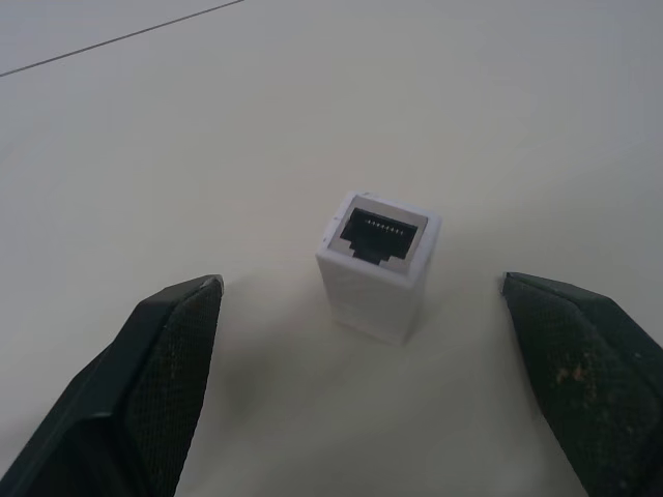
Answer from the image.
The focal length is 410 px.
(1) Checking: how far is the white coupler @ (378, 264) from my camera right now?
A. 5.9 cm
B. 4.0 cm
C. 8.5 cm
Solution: C
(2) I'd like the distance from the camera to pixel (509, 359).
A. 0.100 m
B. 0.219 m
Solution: A
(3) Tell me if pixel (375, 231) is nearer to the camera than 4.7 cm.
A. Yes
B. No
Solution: B
